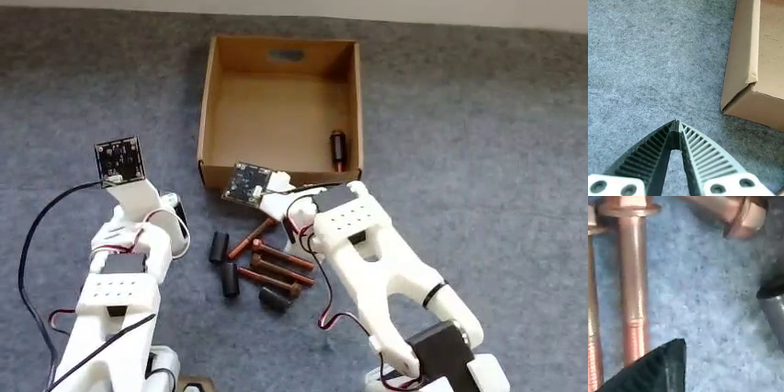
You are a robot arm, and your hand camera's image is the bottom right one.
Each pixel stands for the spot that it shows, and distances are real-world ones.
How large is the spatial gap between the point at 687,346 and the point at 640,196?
61mm

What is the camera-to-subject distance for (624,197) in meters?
0.124

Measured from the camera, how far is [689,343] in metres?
0.152

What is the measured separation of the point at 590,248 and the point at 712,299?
0.156 feet

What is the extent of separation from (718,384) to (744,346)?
1.9 centimetres

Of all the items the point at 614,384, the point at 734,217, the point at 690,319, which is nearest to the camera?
the point at 614,384

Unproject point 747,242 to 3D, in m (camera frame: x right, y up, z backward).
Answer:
(0.023, 0.019, -0.141)

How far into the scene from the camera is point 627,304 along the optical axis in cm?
13.8

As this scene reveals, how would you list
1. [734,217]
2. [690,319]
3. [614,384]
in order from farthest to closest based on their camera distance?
[690,319]
[734,217]
[614,384]

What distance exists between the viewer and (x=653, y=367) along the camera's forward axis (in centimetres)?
11.0

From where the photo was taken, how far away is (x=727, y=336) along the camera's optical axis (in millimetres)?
153

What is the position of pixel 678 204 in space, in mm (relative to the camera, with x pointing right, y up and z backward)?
(-3, 32, -135)

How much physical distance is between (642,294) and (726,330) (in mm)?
37

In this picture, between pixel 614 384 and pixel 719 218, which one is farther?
pixel 719 218

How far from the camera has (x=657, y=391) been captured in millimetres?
105

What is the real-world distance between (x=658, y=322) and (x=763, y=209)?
58mm

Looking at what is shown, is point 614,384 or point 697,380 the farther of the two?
point 697,380

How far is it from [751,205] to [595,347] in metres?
0.075

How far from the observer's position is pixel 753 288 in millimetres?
147

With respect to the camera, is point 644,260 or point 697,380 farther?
point 697,380

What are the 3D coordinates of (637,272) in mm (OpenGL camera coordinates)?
(-17, 7, -134)

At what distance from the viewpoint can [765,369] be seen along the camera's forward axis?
159 millimetres

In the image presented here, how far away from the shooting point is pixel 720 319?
15.0 cm
